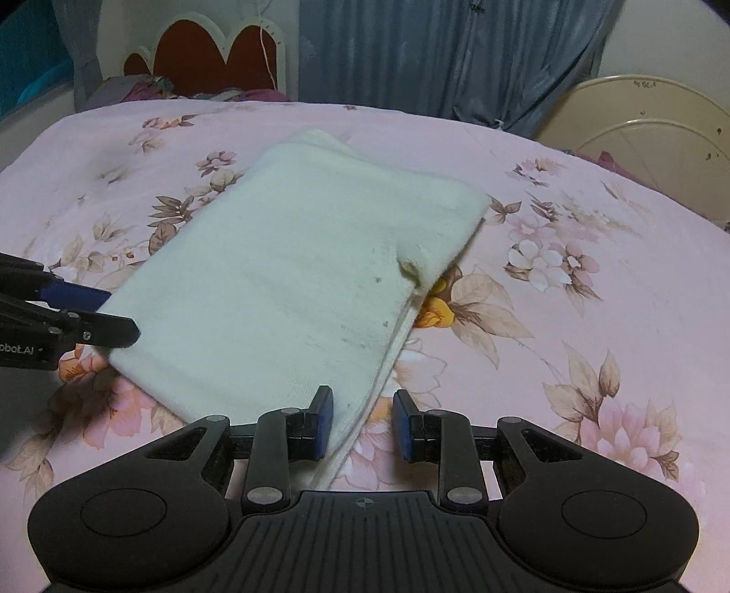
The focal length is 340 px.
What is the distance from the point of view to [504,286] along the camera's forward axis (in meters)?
0.232

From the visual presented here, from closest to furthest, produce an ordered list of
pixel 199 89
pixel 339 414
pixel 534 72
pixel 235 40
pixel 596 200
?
pixel 339 414
pixel 596 200
pixel 534 72
pixel 235 40
pixel 199 89

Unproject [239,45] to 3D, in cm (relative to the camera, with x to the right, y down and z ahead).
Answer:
(-66.8, -143.5, 127.6)

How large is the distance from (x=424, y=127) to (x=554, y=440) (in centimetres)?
47.1

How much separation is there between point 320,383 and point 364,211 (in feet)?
0.432

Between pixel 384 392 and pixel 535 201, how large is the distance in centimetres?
28.3

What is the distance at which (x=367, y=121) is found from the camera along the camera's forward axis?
43.4 cm

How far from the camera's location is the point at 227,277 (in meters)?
0.190

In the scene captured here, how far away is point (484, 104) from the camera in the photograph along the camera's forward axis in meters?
1.214

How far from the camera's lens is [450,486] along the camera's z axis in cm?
6.1

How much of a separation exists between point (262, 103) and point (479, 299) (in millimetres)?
522

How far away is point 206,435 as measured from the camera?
7.8 centimetres

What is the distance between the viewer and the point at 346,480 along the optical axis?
0.445 ft

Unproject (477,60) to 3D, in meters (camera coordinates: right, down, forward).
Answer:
(0.473, -1.080, 1.073)

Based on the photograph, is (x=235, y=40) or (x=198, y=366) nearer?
(x=198, y=366)

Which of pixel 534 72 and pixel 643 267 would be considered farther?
pixel 534 72

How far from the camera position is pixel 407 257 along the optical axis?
189 millimetres

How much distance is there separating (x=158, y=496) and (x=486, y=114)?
5.300 ft

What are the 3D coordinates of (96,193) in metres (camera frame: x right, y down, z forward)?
(-0.345, -0.158, 0.311)

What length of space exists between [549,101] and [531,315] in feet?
4.583

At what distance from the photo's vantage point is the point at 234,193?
8.87 inches

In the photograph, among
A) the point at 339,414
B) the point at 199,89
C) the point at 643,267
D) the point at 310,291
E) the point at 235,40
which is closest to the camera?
the point at 339,414

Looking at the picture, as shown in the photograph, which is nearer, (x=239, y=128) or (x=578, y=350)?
(x=578, y=350)
